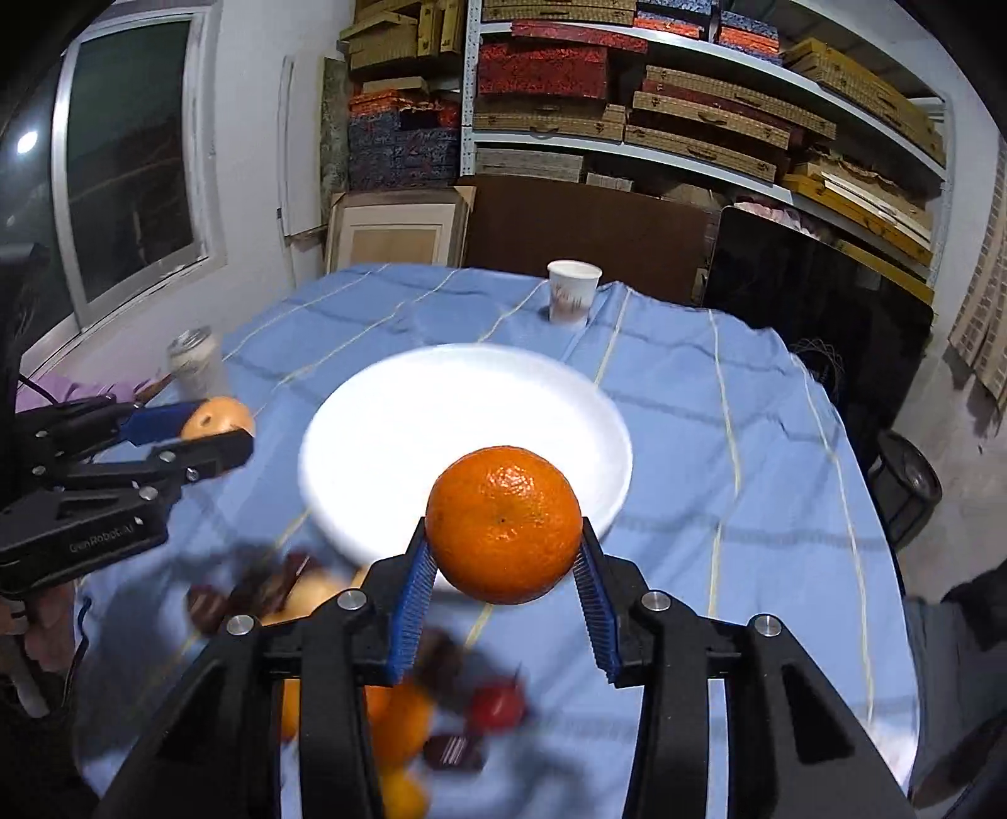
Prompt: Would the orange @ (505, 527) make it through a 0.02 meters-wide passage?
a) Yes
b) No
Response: b) No

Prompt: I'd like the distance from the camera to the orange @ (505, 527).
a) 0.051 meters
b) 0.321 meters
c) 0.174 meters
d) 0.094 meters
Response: d) 0.094 meters

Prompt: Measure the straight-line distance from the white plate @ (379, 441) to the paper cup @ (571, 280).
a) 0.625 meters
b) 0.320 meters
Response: b) 0.320 meters

